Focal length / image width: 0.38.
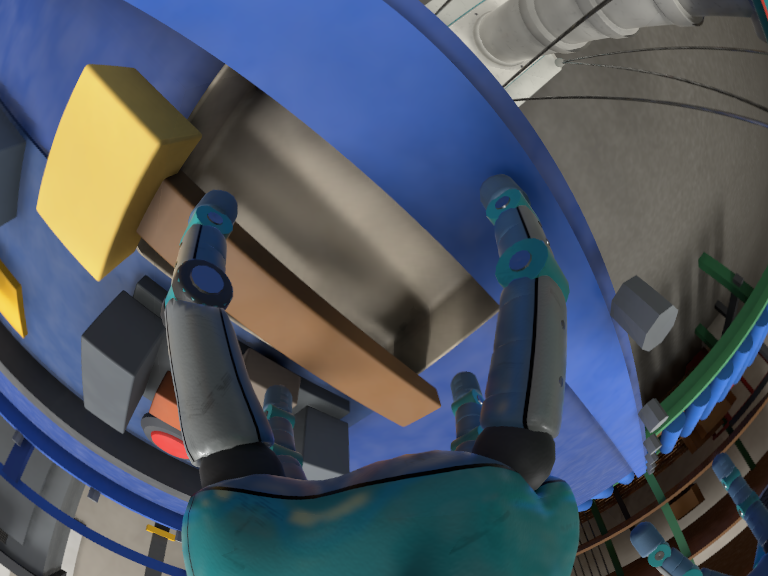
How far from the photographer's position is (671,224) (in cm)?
117.1

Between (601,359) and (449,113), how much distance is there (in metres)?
0.23

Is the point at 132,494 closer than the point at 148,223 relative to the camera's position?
No

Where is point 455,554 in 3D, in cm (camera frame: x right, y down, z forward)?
(0.7, 2.7, 2.1)

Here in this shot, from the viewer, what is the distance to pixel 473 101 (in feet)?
0.33

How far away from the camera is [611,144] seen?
0.93 m

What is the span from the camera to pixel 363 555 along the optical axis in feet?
0.07

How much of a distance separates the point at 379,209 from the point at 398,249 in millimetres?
31

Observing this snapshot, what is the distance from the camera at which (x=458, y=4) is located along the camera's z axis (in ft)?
1.86

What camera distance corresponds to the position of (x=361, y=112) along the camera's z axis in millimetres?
101

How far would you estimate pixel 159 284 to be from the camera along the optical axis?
18.6 cm

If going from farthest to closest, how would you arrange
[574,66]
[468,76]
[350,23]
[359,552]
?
[574,66]
[468,76]
[350,23]
[359,552]

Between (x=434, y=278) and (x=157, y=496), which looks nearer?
(x=434, y=278)

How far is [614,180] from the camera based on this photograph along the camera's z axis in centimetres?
102.4

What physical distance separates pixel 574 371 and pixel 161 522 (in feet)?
3.80

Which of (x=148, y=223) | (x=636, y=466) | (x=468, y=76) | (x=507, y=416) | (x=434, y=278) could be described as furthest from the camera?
(x=636, y=466)

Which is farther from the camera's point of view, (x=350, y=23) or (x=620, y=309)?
(x=620, y=309)

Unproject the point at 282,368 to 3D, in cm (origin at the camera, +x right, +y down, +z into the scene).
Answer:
(-8.1, 6.4, 21.7)

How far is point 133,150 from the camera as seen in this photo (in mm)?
69

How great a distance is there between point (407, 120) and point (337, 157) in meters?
0.07

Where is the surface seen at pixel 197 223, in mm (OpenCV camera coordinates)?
(-53, -18, 71)

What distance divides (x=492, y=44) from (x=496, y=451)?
2.688 ft

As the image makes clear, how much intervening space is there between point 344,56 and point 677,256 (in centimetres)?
240.6
